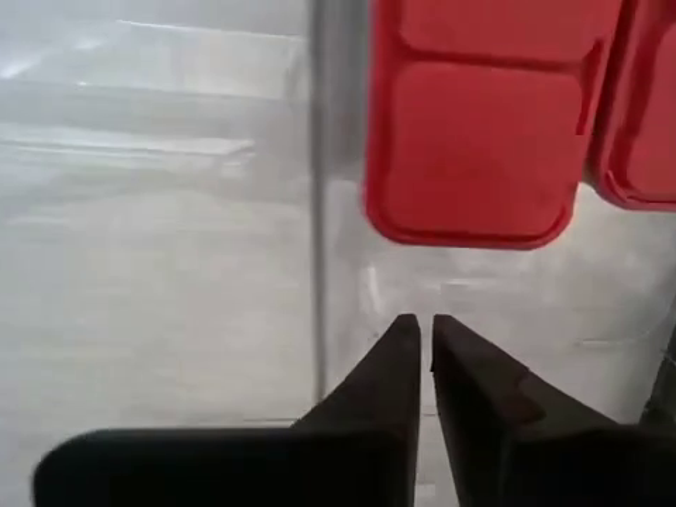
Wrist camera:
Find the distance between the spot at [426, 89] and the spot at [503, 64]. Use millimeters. That's roughly 18 mm.
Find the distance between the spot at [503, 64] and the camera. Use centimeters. I'd say 9.6 cm.
